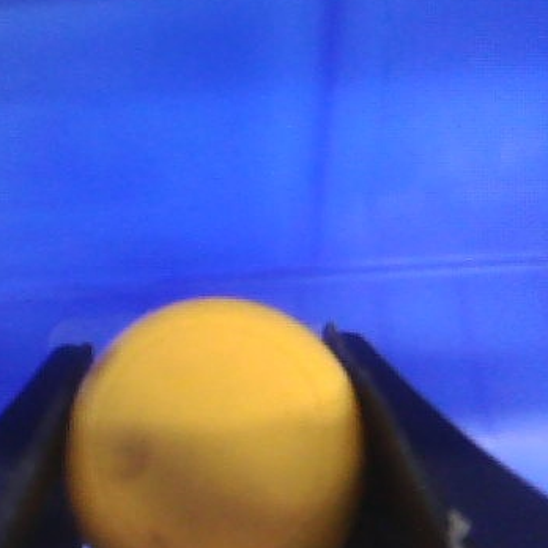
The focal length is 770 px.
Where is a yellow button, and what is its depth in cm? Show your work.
Position in the image: (214, 459)
Opposite edges: (70, 440), (362, 440)
Span in the image = 362 - 70 = 292 px
Physical span: about 3.5 cm
Distance = focal length * physical span / span in the image = 770 * 3.5 / 292 = 9.2 cm
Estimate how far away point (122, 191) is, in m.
0.175
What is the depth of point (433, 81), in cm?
14.4
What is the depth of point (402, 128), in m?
0.157
